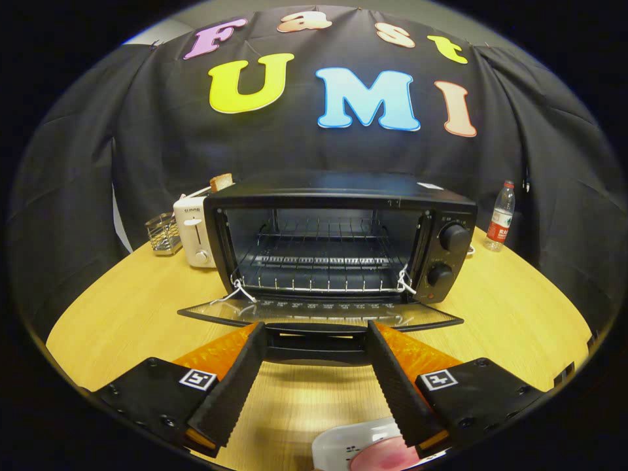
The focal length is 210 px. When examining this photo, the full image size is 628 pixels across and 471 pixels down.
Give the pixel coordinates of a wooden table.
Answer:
(519, 314)

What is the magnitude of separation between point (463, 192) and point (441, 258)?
2.206 feet

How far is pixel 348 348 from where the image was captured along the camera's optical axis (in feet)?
0.424

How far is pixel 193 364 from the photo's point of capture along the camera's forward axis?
2.78 inches

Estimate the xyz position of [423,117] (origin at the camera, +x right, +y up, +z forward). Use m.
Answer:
(0.390, 0.495, 0.565)

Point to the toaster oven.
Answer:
(342, 242)

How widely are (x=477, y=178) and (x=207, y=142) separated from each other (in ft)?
3.443

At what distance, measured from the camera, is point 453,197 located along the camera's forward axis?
0.702ft

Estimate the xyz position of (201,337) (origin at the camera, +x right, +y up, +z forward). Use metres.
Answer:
(-0.148, -0.151, 0.215)

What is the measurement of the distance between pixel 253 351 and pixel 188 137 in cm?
79.5

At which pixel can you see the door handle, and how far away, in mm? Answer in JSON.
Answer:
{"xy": [316, 345], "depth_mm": 132}

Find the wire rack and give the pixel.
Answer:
(322, 268)

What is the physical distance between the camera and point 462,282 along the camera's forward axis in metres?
0.339

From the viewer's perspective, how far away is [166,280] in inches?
12.41

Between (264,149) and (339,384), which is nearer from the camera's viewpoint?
(339,384)

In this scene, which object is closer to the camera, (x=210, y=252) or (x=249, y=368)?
(x=249, y=368)

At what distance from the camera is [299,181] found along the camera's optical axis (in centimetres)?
27.8

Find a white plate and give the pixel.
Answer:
[348,445]

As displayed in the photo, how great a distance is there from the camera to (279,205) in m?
0.211

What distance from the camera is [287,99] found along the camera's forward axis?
54.8 cm

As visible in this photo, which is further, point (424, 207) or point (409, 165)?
point (409, 165)

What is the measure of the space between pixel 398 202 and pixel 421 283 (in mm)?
131
